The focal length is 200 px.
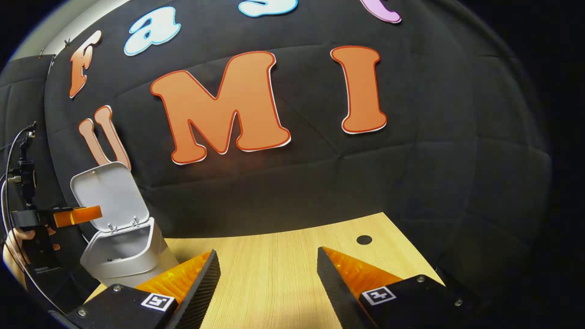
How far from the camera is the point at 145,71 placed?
379 mm

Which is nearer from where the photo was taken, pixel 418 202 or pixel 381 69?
pixel 381 69

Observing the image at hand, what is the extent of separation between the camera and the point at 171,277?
3.30 inches

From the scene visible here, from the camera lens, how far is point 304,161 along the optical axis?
538 mm

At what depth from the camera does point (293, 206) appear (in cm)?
60.3

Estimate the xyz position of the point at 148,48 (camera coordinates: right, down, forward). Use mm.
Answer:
(-388, -390, 353)

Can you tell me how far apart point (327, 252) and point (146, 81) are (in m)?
0.601

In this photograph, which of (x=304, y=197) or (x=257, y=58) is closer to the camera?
(x=257, y=58)

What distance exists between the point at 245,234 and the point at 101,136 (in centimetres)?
66.3

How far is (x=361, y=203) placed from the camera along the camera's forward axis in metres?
0.629

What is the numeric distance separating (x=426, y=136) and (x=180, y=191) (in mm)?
809

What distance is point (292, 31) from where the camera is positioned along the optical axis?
0.396 meters

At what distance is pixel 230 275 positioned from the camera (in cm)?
49.2

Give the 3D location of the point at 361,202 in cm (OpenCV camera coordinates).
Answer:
(23.3, 13.9, 62.5)

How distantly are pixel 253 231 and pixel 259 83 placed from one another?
53.5 centimetres

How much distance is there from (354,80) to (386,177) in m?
0.347

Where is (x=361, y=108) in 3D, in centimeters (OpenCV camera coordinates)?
(19.0, -17.1, 49.5)

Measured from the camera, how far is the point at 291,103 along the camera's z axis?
472 mm

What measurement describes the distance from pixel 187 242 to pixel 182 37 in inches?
31.28

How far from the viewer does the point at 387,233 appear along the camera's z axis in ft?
1.859
